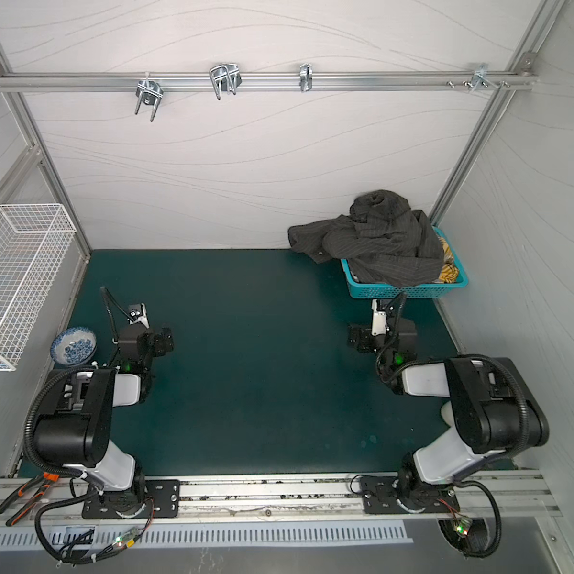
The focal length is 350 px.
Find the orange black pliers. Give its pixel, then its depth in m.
(27, 504), 0.723 m
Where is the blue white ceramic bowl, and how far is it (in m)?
(74, 347), 0.980 m
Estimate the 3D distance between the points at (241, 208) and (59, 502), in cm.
88.4
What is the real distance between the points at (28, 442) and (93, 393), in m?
0.091
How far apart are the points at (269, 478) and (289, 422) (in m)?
0.132
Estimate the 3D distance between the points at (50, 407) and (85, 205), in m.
0.820
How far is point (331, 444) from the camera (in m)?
0.827
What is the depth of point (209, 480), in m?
0.781
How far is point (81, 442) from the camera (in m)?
0.448
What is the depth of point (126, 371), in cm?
75.7
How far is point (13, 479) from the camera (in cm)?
80.1
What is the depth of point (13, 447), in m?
0.865
